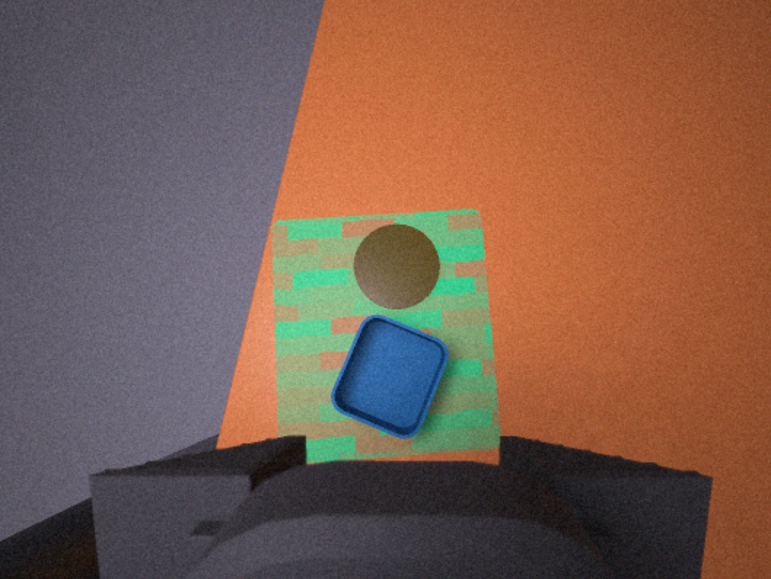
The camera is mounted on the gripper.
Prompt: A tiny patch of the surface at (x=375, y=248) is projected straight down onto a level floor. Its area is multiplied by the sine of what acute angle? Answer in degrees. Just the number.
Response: 90

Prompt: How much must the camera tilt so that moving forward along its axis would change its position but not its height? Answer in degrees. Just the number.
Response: 79

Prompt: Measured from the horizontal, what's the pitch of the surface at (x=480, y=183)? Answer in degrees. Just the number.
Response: 0

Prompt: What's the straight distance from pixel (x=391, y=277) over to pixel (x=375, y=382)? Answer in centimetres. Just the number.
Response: 12

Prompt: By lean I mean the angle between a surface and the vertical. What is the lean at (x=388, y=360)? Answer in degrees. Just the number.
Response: 90

